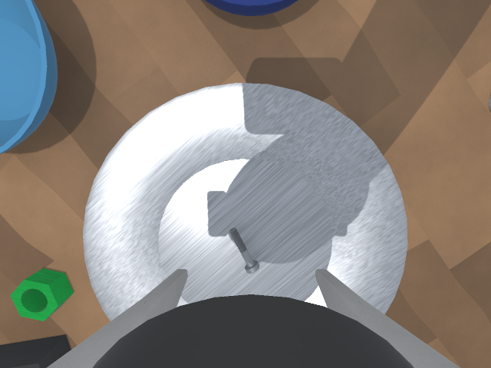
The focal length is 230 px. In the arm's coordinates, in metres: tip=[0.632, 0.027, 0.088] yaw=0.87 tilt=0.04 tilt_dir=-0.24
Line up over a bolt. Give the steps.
Bolt: at (244, 251)
Going straight down, the gripper lands at: (249, 233)
Error right in the image ≈ -0.004 m
Error up in the image ≈ -0.011 m
Image right, in the arm's axes = (cos(yaw), sin(yaw)) = (cos(0.87), sin(0.87)) = (0.645, 0.764)
Image up, in the arm's axes = (-sin(yaw), cos(yaw)) = (-0.764, 0.645)
Move = error right · image right + error up · image up = -0.004 · (0.645, 0.764) + (-0.011) · (-0.764, 0.645) = (0.006, -0.010) m
New position = tip + move = (0.632, 0.027) + (0.006, -0.010) = (0.638, 0.017) m
Length of the move = √(0.006² + (-0.010)²) = 0.012 m
Lined up before moving (within 0.02 m)? 0.012 < 0.02, so yes
